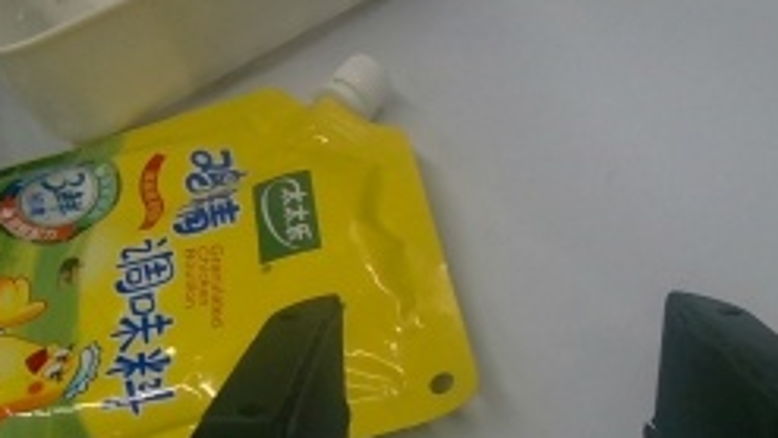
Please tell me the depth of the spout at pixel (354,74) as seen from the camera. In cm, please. 24.1 cm
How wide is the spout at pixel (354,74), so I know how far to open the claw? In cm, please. 1.9 cm
